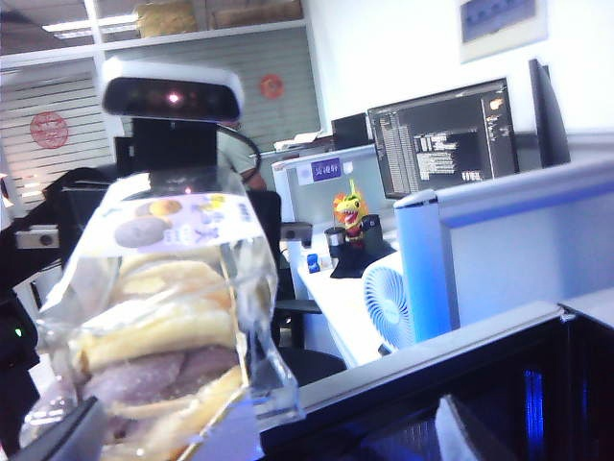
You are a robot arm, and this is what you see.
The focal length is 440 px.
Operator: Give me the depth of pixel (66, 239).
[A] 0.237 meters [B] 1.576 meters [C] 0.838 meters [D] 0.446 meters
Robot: A
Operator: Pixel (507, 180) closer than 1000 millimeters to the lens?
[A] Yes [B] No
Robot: A
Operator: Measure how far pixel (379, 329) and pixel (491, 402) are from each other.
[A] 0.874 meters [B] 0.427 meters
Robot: B
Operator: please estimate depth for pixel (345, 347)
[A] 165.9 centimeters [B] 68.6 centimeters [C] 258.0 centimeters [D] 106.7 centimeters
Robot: D
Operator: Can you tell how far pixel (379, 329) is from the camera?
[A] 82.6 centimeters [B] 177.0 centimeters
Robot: A
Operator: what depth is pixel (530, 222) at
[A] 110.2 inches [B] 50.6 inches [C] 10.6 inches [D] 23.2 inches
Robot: D
